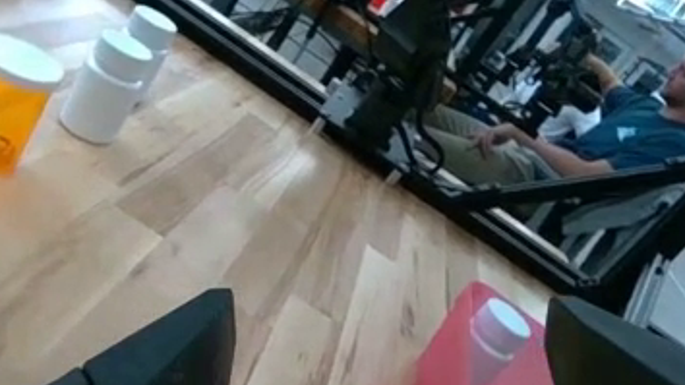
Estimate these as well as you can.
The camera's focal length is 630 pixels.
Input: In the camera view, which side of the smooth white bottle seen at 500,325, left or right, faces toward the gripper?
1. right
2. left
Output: 2.
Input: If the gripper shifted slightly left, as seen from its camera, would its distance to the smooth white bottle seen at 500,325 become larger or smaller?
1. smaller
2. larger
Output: 2.
